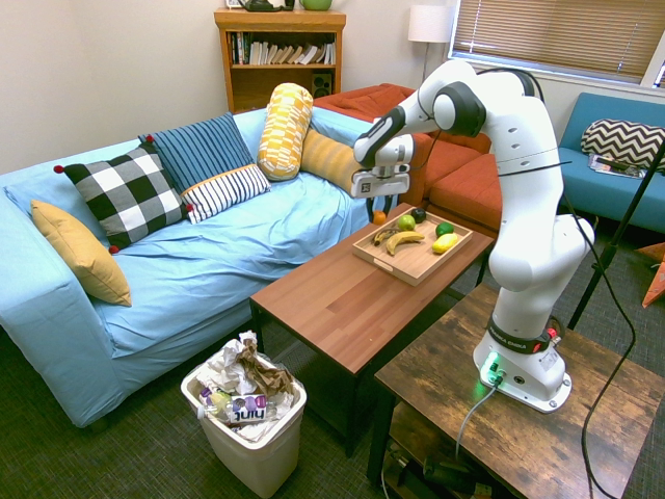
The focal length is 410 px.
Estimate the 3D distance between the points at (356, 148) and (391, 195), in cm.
26.8
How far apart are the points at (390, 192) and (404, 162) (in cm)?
17.3
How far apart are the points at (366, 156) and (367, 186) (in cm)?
18.8
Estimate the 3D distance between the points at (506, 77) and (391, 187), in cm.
58.6
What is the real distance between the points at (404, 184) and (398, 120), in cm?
38.7
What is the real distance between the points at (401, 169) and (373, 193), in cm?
11.6
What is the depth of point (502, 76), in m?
0.802
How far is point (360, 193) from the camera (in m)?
1.323
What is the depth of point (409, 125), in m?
1.000
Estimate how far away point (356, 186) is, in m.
1.307
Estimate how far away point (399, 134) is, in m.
1.035
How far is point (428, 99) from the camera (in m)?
0.918
